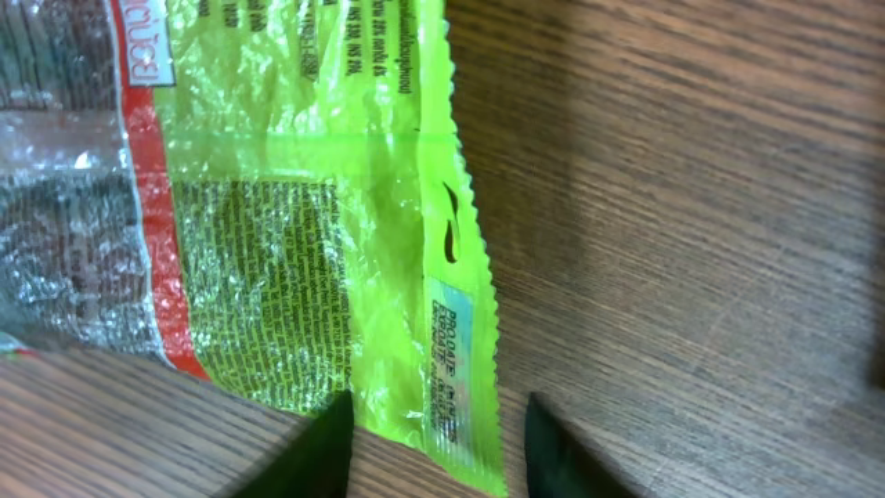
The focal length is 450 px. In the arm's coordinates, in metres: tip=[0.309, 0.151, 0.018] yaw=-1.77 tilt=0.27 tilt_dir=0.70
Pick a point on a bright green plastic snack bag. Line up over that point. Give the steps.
Bright green plastic snack bag: pixel (256, 249)
Going straight down, the gripper lands at: (440, 403)
Offset right in the picture: about -0.042 m
Offset up in the picture: about 0.032 m
Picture right, in the arm's axes = (cos(yaw), sin(yaw)) = (cos(-1.77), sin(-1.77)) = (-0.198, -0.980)
Picture up, in the arm's axes = (-sin(yaw), cos(yaw)) = (0.980, -0.198)
Move = offset right * picture right + offset up * picture up = -0.042 * (-0.198, -0.980) + 0.032 * (0.980, -0.198) = (0.040, 0.035) m
New position = tip + move = (0.309, 0.151) + (0.040, 0.035) = (0.349, 0.186) m
Distance to move = sqrt(0.040^2 + 0.035^2) = 0.053 m
Lined up to begin with (within 0.02 m)? 0.053 >= 0.02, so no
